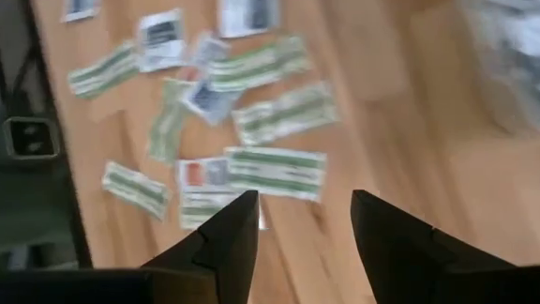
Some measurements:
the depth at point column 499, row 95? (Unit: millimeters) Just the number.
195
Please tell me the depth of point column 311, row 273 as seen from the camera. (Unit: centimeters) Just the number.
24.5
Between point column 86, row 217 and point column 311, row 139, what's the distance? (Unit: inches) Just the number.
10.4
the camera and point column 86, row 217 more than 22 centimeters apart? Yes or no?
Yes.
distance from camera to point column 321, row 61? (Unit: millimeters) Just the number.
240
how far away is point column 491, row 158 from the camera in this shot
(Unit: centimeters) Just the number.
19.8
